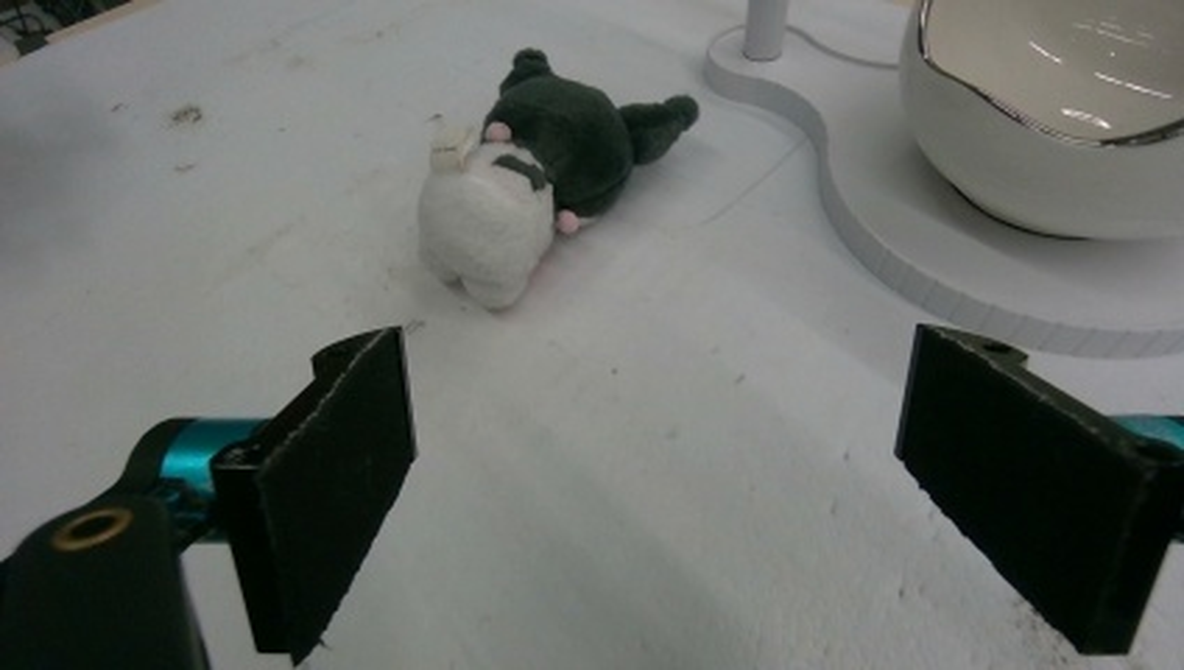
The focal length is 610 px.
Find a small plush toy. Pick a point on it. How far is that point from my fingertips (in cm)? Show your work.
Where the fingertips would meet: at (639, 369), depth ~ 11.2 cm
Small plush toy: at (529, 177), depth ~ 21.4 cm
Ahead = object depth - fingertip depth = 21.4 - 11.2 = 10.2 cm
Right of the fingertips ~ -3.1 cm
Down from the fingertips ~ -6.2 cm
Distance = sqrt(ahead**2 + right**2 + down**2) = sqrt(10.2**2 + (-3.1)**2 + (-6.2)**2) = 12.3 cm
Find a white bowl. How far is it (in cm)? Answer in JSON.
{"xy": [1042, 82], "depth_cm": 25.6}
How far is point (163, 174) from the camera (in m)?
0.320
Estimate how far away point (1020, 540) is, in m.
0.078
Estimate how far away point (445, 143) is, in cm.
21.0
